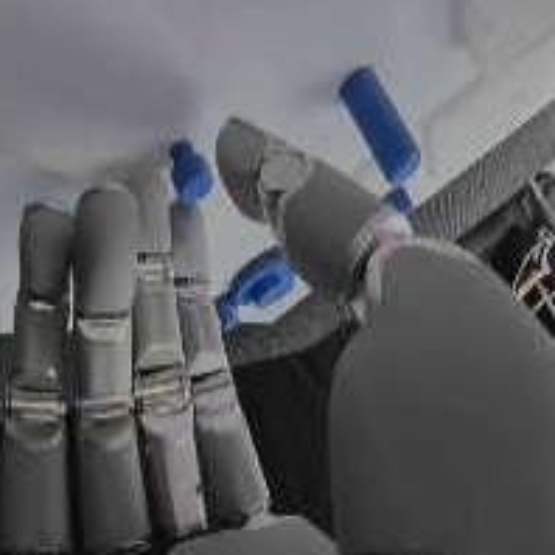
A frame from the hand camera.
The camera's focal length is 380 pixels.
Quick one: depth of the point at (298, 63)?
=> 12.8 cm
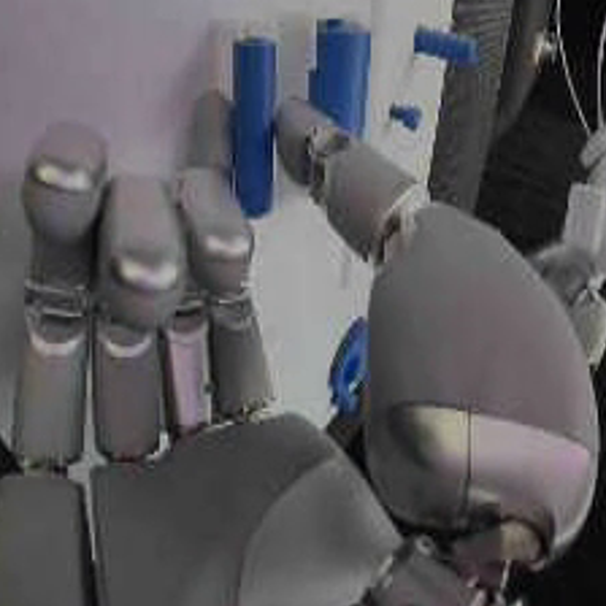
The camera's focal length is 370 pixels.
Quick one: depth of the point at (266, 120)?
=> 12.0 cm
